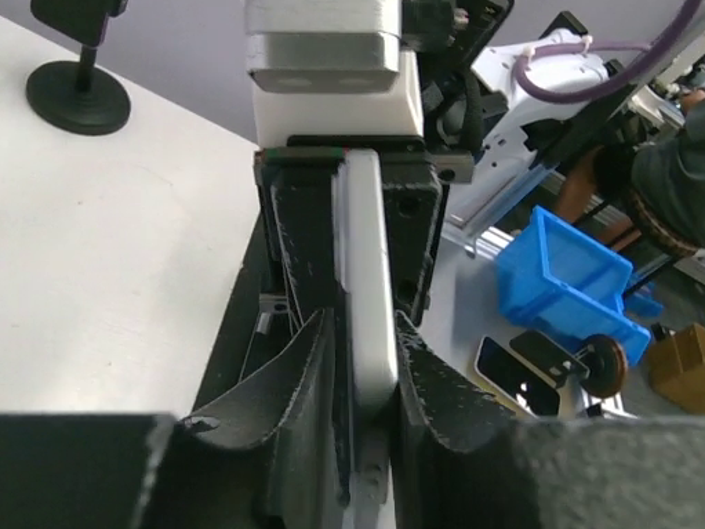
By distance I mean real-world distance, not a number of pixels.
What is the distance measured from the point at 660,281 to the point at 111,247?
10.593 ft

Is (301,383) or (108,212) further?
(108,212)

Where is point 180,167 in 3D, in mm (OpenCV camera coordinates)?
(-212, -119, 669)

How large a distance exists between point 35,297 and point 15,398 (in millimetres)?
96

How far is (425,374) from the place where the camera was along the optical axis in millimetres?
95

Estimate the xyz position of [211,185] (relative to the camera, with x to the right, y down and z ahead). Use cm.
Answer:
(-17.5, -9.8, 67.8)

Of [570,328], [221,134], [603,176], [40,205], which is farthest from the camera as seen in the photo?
[603,176]

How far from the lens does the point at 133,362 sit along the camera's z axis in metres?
0.507

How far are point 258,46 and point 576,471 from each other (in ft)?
0.448

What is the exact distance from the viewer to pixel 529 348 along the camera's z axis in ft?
2.512

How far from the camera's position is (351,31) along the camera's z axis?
142mm

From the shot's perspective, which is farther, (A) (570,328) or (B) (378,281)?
(A) (570,328)

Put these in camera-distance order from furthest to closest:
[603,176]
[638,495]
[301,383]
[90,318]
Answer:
[603,176]
[90,318]
[301,383]
[638,495]

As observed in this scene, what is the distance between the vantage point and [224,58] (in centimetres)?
71.9

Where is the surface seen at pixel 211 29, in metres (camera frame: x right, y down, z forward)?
(-0.180, -0.300, 0.690)

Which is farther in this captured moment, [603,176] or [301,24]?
[603,176]

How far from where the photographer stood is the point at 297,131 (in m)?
0.189

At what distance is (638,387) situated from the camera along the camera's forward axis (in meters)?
2.518

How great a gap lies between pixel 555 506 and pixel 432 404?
0.053 m

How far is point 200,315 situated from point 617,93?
449 millimetres

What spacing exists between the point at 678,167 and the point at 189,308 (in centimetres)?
166.8

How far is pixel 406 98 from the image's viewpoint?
0.180 metres

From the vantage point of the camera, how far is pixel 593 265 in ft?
2.907
